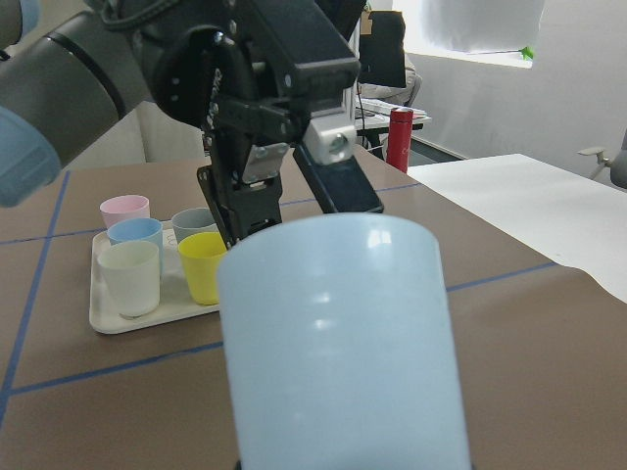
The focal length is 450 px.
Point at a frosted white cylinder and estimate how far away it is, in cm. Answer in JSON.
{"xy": [340, 348], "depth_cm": 12.4}
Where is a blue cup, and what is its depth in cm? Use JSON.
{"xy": [133, 229], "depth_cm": 68.7}
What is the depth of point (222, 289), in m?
0.147
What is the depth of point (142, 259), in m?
0.624
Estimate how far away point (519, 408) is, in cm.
47.8
